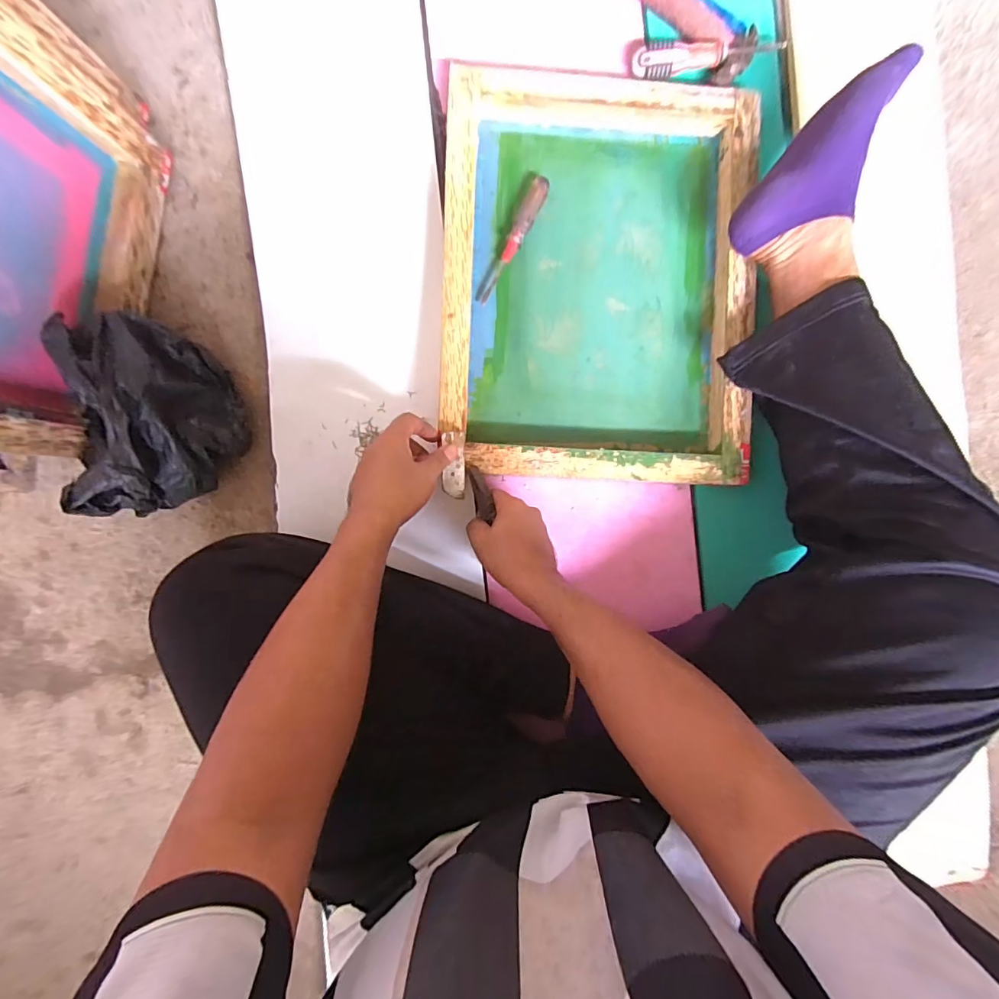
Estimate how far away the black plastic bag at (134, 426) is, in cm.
49.9
